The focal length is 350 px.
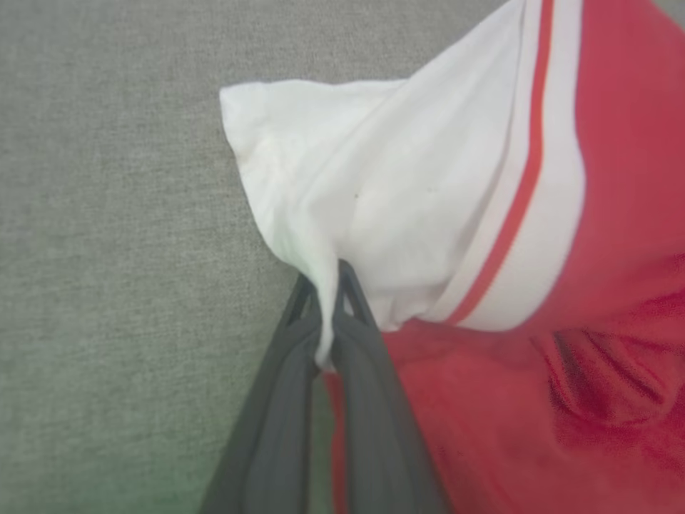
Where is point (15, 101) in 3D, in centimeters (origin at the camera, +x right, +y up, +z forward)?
(-13.0, 6.1, 12.9)

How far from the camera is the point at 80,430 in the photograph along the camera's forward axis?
0.094 metres

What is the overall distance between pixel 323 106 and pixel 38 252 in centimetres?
11.2

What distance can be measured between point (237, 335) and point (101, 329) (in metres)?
0.040

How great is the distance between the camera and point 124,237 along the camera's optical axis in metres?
0.112

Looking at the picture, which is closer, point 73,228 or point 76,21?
point 73,228

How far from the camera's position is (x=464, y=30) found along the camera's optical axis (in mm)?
162

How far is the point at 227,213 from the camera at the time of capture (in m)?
0.118

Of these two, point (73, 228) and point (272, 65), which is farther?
point (272, 65)

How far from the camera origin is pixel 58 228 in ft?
0.366

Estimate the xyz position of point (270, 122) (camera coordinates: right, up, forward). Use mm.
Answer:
(-28, 52, 133)

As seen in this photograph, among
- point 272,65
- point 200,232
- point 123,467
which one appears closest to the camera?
point 123,467

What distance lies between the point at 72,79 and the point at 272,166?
0.094 m

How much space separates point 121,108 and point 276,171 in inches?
2.67

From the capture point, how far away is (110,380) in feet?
0.322

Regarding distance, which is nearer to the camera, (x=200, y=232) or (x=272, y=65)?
(x=200, y=232)

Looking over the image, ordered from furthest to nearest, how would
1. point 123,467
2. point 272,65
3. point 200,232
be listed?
point 272,65, point 200,232, point 123,467

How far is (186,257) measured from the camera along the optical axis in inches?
4.40

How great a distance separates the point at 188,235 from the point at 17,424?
0.070 m

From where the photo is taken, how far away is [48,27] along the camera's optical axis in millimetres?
147

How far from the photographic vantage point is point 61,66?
0.138m

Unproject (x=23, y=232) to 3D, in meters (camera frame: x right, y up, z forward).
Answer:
(-0.105, 0.008, 0.110)

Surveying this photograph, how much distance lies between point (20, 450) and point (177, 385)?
0.146ft
